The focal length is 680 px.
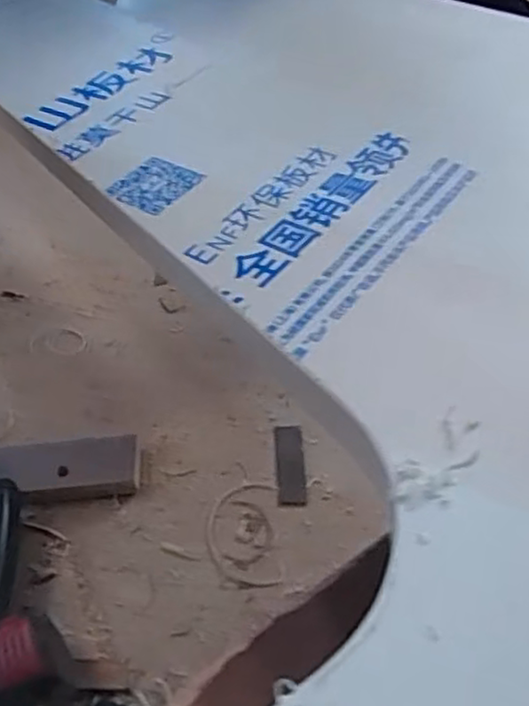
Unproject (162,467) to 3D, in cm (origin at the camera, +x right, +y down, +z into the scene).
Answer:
(-9.0, 9.9, 58.7)

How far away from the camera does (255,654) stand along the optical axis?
0.646 ft

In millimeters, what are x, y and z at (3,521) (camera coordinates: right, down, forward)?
(-199, 128, 502)

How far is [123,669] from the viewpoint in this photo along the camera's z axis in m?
0.476

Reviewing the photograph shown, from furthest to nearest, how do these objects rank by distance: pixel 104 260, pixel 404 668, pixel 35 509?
pixel 104 260 → pixel 35 509 → pixel 404 668

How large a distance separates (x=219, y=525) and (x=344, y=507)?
100 millimetres

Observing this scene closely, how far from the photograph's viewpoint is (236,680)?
19.1cm

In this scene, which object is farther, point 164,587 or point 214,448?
point 214,448

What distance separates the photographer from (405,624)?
162 mm

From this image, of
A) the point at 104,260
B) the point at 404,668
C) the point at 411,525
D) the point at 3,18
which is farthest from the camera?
the point at 104,260

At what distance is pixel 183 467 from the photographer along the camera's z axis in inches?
23.04

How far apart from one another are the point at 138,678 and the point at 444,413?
36.7cm

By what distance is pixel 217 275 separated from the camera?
248mm

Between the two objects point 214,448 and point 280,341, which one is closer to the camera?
point 280,341

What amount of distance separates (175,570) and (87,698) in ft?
0.346

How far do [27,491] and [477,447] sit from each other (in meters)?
0.444

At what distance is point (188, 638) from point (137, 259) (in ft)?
1.455

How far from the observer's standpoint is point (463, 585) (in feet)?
0.553

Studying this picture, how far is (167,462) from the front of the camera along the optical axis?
590 mm

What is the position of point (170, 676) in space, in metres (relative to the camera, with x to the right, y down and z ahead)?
(-0.066, 0.220, 0.472)

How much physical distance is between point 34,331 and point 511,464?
60.0cm

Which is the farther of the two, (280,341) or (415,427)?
(280,341)

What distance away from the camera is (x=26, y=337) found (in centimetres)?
69.8
